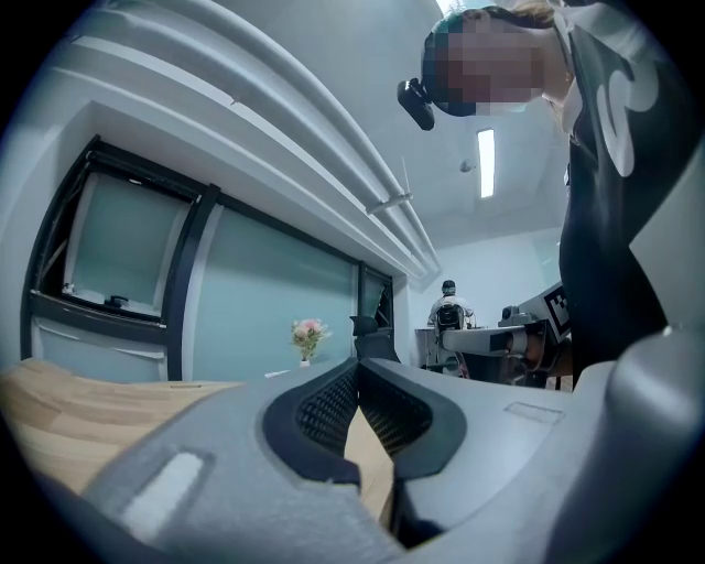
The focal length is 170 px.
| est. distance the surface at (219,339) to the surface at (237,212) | 0.864 m |
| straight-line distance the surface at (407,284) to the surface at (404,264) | 0.334 m |
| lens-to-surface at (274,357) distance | 1.105 m |
